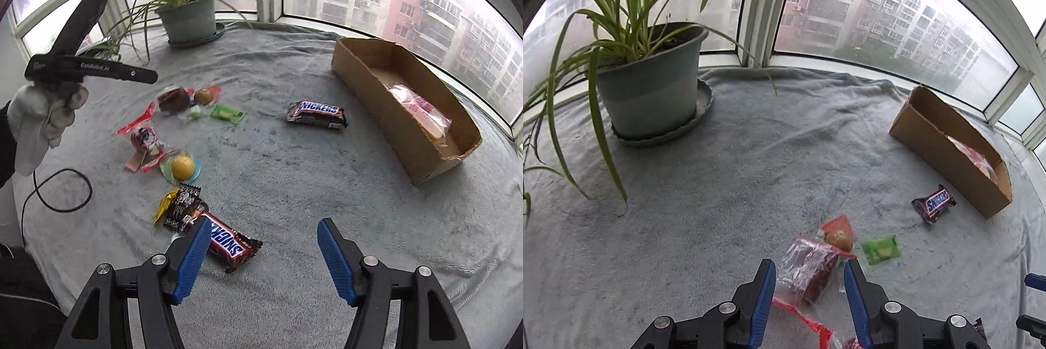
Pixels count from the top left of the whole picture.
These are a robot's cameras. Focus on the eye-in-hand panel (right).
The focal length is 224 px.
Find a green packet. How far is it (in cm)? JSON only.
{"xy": [881, 251], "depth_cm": 21.9}
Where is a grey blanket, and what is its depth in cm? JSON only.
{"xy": [742, 169], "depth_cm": 22.7}
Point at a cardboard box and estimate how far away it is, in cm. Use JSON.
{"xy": [927, 136], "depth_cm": 29.5}
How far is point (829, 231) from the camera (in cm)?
20.7
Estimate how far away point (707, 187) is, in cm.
20.5
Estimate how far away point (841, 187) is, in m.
0.250
